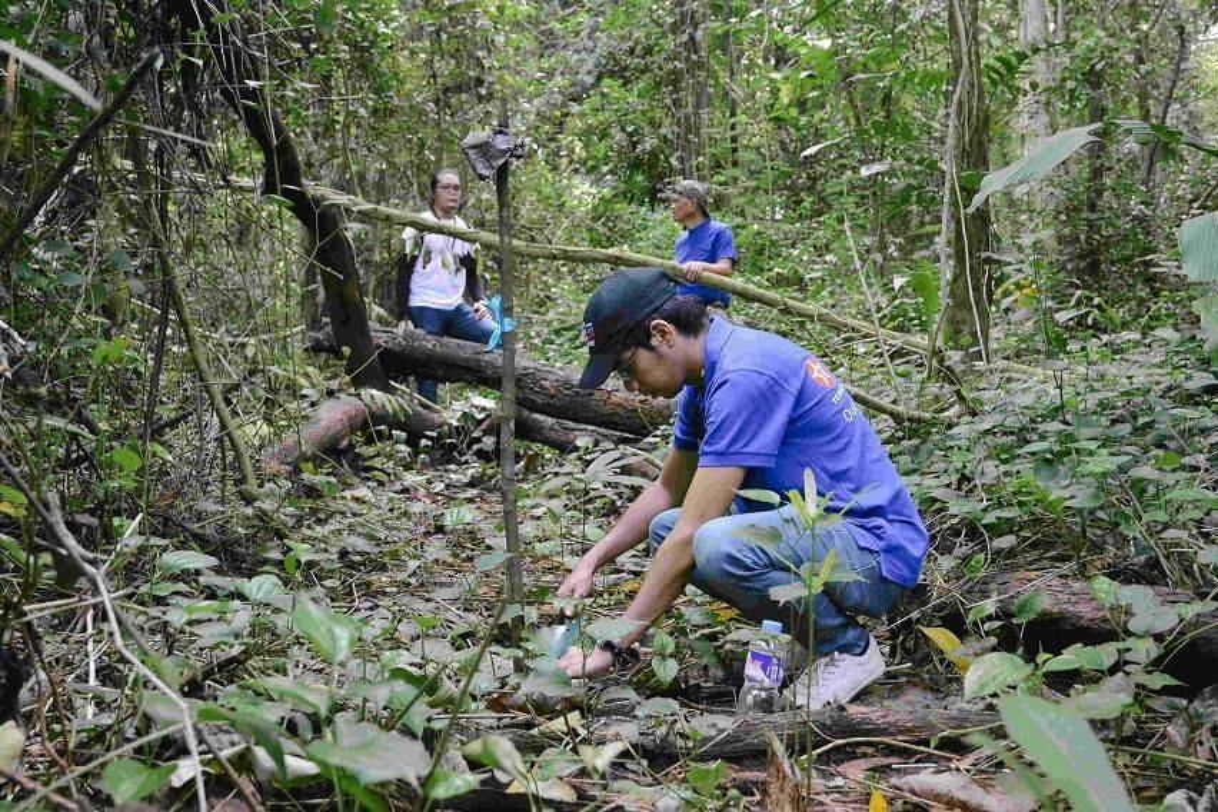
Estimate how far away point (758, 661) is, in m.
2.779
